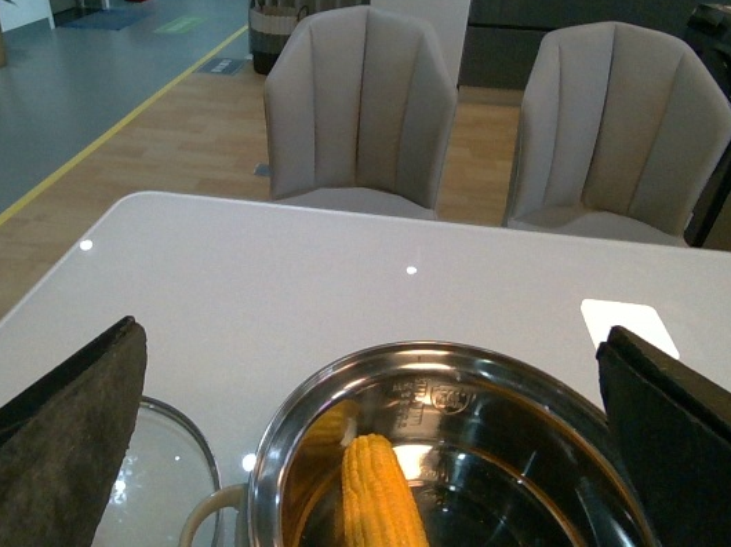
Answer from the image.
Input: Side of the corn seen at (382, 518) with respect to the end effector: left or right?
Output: Right
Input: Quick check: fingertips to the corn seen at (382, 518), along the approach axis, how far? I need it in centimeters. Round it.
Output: 10 cm
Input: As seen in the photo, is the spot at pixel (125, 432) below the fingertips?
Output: Yes
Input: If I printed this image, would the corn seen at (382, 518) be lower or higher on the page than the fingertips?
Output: Lower
